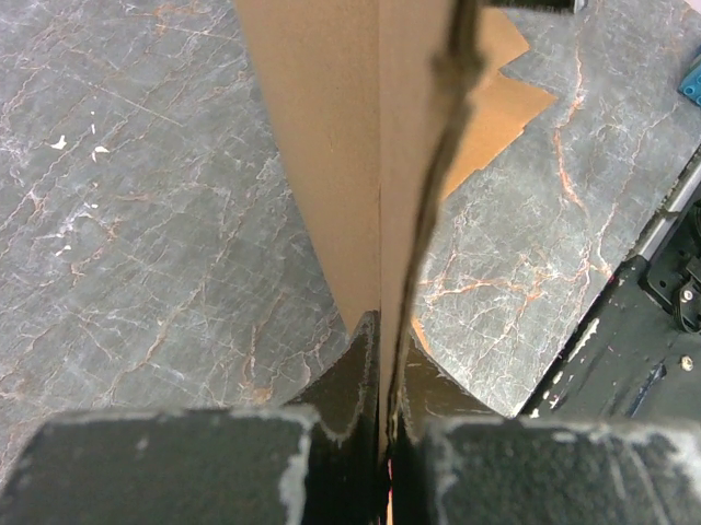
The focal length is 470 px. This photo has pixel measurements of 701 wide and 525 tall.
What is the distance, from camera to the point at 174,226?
324 mm

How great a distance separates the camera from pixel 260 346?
306 mm

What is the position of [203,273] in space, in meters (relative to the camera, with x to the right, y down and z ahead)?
(-0.095, 0.007, 0.317)

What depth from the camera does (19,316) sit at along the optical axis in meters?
0.291

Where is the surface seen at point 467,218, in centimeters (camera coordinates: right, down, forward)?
(9.1, -3.5, 36.3)

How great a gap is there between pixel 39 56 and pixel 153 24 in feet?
0.267

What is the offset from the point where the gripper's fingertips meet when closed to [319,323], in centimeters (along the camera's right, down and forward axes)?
(-3.1, 2.1, 16.8)

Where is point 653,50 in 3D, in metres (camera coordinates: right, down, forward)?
(0.321, -0.225, 0.472)

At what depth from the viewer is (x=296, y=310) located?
1.041 ft

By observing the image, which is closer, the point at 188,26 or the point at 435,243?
the point at 435,243

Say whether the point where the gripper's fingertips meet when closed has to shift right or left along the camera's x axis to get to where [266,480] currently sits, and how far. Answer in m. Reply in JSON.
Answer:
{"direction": "left", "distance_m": 0.017}

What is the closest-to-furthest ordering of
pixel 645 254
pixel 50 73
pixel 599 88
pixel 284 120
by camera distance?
pixel 284 120, pixel 50 73, pixel 645 254, pixel 599 88

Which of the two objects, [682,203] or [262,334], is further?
[682,203]

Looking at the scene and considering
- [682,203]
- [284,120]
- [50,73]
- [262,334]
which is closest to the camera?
[284,120]

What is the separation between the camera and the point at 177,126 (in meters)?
0.350

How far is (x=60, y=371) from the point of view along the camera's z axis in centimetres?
28.4

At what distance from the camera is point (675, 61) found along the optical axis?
47.3 centimetres

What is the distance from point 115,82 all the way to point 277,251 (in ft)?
0.563

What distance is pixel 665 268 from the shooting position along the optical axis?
0.369m

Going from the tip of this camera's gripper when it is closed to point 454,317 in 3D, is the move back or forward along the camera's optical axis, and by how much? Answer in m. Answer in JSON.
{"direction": "forward", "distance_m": 0.184}

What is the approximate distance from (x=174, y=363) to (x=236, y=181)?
0.130 meters

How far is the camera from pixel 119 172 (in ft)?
1.087

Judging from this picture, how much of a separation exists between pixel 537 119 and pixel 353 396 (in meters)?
0.396

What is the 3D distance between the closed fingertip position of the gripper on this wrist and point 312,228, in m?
0.178

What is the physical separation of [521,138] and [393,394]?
368mm

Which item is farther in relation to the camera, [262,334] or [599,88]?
[599,88]
